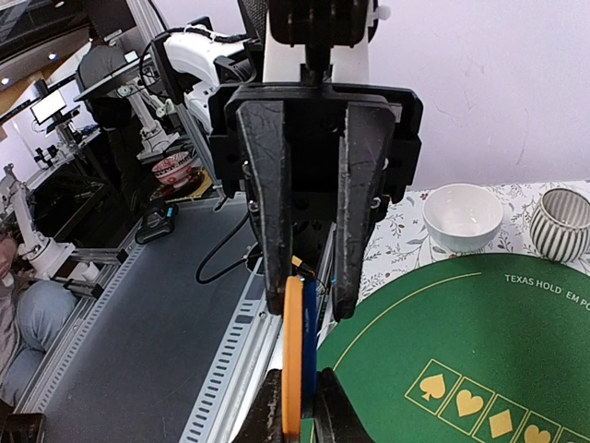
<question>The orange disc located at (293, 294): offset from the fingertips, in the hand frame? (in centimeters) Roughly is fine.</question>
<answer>The displacement from the fingertips to the orange disc located at (293, 294) in the end-effector frame is 0 cm left, 3 cm up and 0 cm forward.</answer>
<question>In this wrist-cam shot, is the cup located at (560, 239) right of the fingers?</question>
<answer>Yes</answer>
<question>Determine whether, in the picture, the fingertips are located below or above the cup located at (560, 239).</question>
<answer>The fingertips appear below the cup located at (560, 239) in the picture.</answer>
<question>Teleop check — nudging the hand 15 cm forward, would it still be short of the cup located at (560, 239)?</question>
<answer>Yes</answer>
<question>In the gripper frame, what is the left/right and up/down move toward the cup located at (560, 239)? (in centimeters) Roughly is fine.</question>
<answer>The in-plane displacement from the gripper axis to the cup located at (560, 239) amounts to 34 cm right and 7 cm down.</answer>
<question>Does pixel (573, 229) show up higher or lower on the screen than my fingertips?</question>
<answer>In the camera image, pixel (573, 229) appears higher than the fingertips.</answer>
